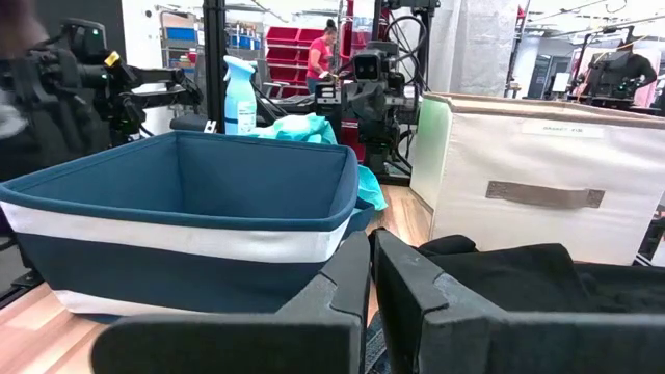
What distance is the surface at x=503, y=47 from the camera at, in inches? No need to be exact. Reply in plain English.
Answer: The distance between the lens and the surface at x=503, y=47 is 87 in.
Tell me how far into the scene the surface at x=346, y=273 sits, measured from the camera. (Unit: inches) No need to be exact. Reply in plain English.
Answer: The z-distance from the camera to the surface at x=346, y=273 is 3 in.
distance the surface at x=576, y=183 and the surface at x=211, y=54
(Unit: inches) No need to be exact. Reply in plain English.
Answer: The actual distance between the surface at x=576, y=183 and the surface at x=211, y=54 is close to 25 in.
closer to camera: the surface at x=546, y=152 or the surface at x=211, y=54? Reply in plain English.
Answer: Of the surface at x=546, y=152 and the surface at x=211, y=54, the camera is closer to the surface at x=546, y=152.
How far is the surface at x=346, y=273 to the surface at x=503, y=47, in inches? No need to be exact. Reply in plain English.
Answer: The distance separating the surface at x=346, y=273 and the surface at x=503, y=47 is roughly 102 in.
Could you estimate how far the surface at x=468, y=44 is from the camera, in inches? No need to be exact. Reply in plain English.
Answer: The surface at x=468, y=44 has a depth from the camera of 86 in.
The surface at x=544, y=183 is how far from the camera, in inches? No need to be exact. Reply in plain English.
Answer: From where the picture was taken, the surface at x=544, y=183 is about 16 in away.
